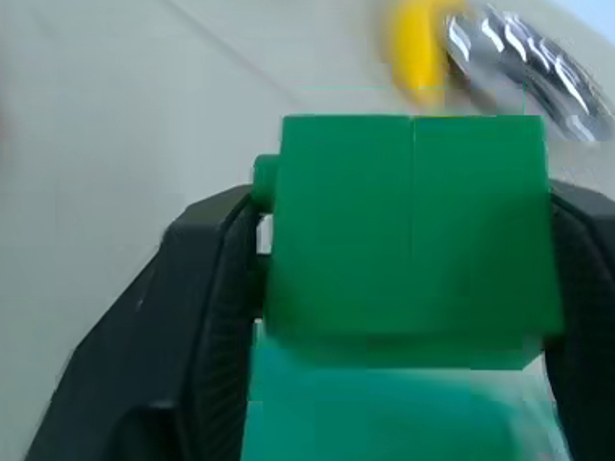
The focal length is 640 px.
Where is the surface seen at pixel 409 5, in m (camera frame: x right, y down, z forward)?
(0.077, -0.169, 0.463)

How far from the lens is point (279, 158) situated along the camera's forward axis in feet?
0.31

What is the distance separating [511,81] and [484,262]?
429mm

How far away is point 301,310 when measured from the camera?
0.286 feet

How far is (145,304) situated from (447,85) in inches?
15.97

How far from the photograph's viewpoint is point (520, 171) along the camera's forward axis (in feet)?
0.29

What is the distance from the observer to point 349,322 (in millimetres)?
85

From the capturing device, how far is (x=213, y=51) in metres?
0.38

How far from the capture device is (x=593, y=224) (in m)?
0.08

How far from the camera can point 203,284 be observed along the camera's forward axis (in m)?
0.07

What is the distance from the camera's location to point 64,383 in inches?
2.54

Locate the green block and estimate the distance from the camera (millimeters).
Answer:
[408, 234], 87 millimeters

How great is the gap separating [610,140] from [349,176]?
0.46 meters

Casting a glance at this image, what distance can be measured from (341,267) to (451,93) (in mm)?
381

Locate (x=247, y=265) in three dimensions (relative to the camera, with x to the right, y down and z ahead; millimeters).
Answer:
(-8, 5, 88)
